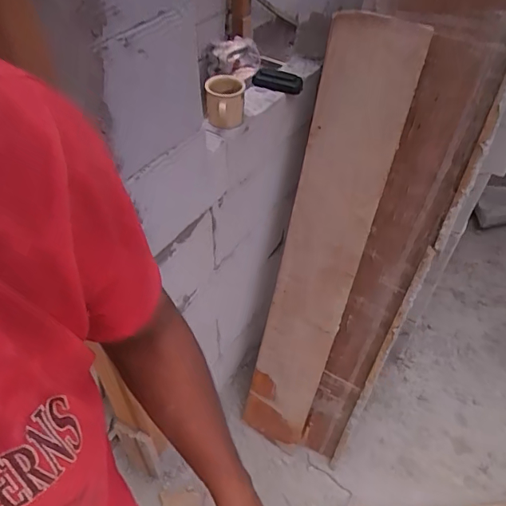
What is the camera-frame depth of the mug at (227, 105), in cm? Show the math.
Edge pixels: (224, 74), (224, 129)
True size across the view ≈ 10.6 cm
Size in pixels = 129 - 74 = 55 px
Focal length ≈ 470 px
Depth = focal length × true size / size in pixels = 470 × 10.6 / 55 = 90.6 cm
